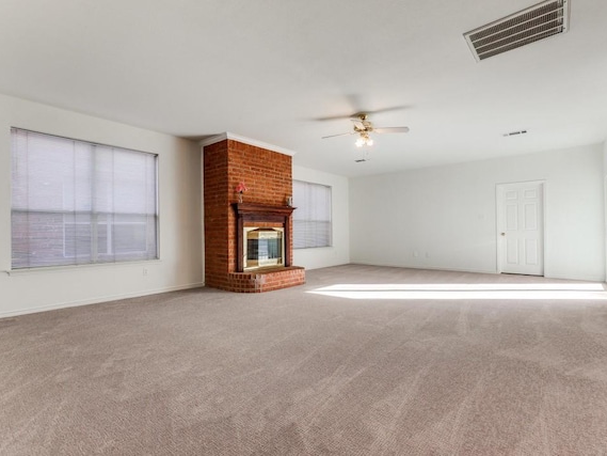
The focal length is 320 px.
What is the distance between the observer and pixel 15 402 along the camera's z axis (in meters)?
1.88

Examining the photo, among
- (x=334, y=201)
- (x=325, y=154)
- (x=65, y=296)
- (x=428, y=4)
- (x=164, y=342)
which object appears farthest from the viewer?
(x=334, y=201)

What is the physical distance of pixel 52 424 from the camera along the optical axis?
1656 millimetres

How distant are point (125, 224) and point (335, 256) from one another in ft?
17.4

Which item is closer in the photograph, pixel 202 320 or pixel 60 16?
pixel 60 16

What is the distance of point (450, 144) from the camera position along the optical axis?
5.67 meters

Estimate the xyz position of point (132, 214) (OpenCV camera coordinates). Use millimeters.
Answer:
(-2577, -210, 4843)

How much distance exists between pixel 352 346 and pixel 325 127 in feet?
10.8

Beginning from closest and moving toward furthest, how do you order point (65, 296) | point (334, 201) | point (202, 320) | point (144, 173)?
1. point (202, 320)
2. point (65, 296)
3. point (144, 173)
4. point (334, 201)

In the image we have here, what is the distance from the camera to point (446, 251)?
7390 mm

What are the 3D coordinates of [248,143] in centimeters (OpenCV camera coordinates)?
(-95, -145, 546)

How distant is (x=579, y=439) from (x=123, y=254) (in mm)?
5186

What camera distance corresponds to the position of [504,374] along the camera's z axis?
2086mm

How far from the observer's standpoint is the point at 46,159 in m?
4.06

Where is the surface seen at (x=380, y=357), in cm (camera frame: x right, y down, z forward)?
(59, 99, 241)

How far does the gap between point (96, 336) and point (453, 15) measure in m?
4.03

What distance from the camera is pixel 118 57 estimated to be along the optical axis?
113 inches

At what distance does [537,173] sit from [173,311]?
6982 mm

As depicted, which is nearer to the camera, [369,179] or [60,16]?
[60,16]

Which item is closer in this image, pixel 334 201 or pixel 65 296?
pixel 65 296

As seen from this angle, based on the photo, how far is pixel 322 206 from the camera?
27.6 ft

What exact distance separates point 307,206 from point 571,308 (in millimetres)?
5459

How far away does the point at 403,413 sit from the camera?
1668mm
